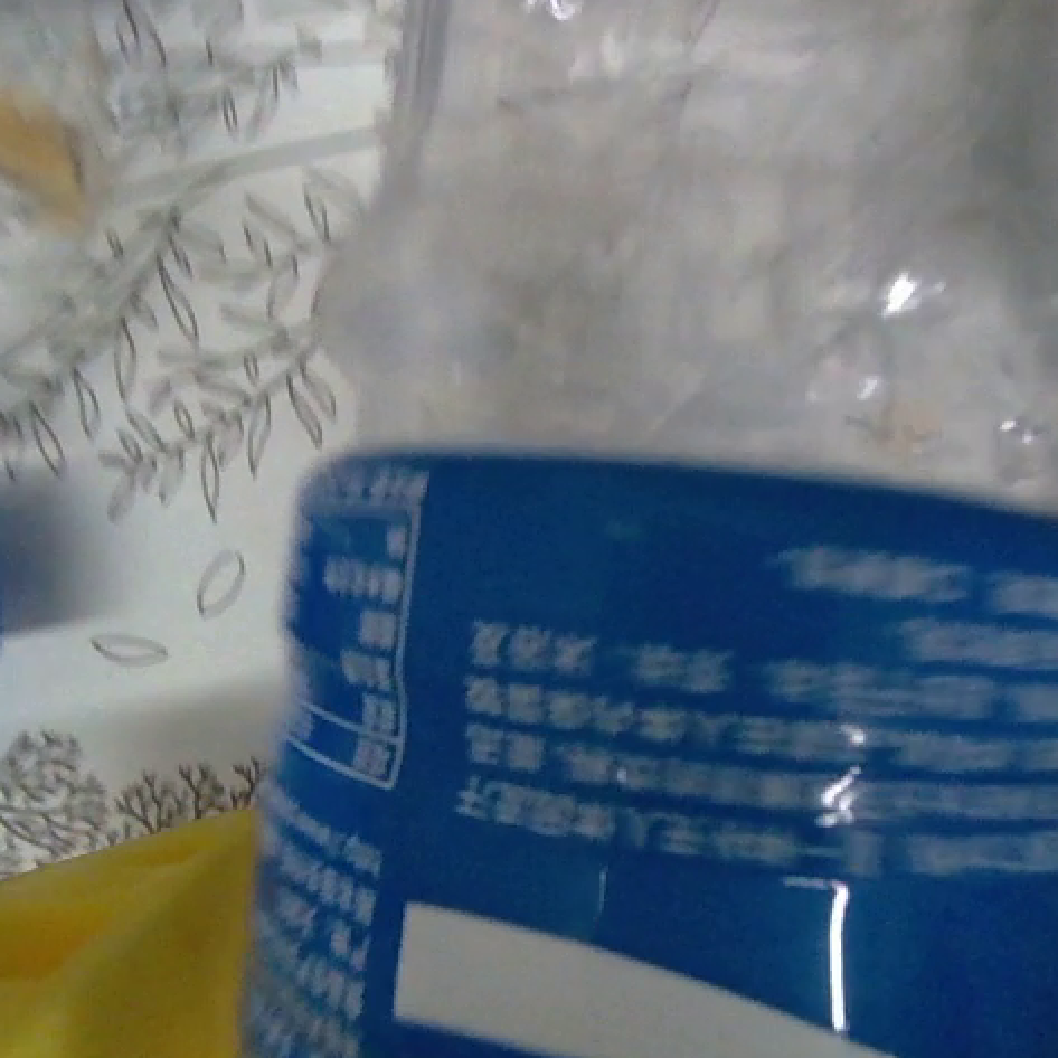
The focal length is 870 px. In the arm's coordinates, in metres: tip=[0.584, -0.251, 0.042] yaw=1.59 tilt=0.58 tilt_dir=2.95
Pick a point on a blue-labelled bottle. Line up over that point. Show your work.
Blue-labelled bottle: pixel (698, 748)
Where the gripper would land: (632, 843)
Gap right in the picture ≈ -0.002 m
Gap up in the picture ≈ 0.016 m
Picture right, in the arm's axes = (cos(yaw), sin(yaw)) = (cos(1.59), sin(1.59)) = (-0.019, 1.000)
Picture up, in the arm's axes = (-sin(yaw), cos(yaw)) = (-1.000, -0.019)
Move = gap right × picture right + gap up × picture up = -0.002 × (-0.019, 1.000) + 0.016 × (-1.000, -0.019) = (-0.016, -0.002) m
New position = tip + move = (0.584, -0.251) + (-0.016, -0.002) = (0.568, -0.253) m
Length of the move = √((-0.016)² + (-0.002)²) = 0.016 m
Lined up before the move (within 0.02 m)? 0.016 < 0.02, so yes
